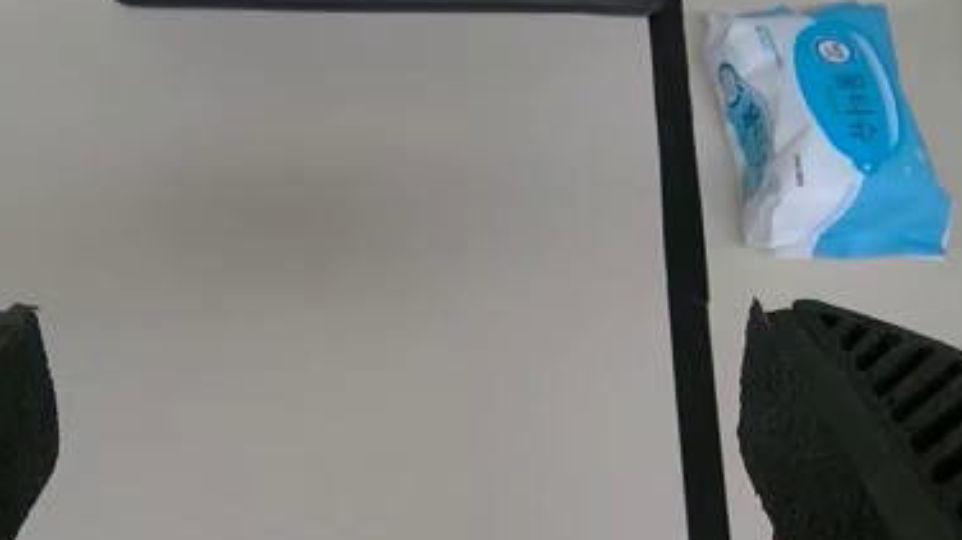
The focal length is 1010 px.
1. Is a rightward sweep from the image centre the one that risks meeting the wipes pack?
a. yes
b. no
a
2. If this image were displayed mirrored, would the wipes pack show up on the right or left half?
a. right
b. left
b
